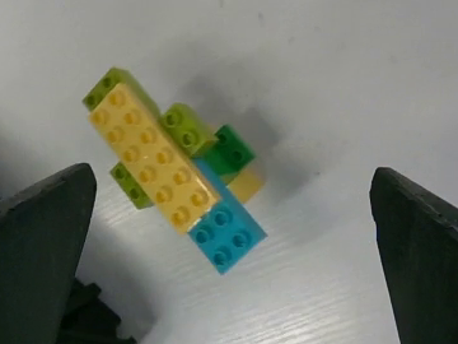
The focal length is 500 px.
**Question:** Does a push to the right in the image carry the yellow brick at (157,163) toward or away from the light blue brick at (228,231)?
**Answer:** toward

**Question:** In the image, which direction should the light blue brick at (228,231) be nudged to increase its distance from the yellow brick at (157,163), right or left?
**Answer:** right

